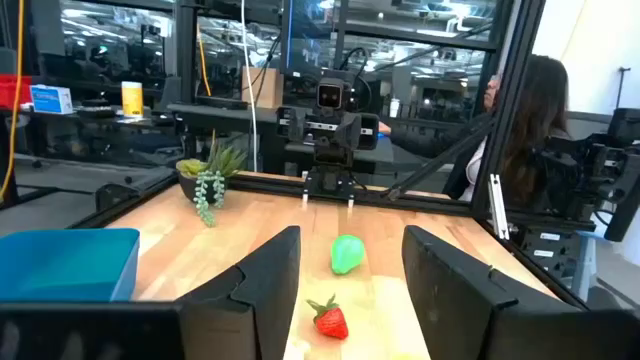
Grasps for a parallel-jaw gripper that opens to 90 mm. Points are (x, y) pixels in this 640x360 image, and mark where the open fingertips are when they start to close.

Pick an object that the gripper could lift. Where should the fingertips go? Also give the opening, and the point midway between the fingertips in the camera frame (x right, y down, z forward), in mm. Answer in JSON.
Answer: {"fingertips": [[304, 332], [349, 319]], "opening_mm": 57, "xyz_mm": [5, 155, 352]}

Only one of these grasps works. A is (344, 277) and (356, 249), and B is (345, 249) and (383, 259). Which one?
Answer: A

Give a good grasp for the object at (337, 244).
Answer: [[327, 254], [365, 265]]

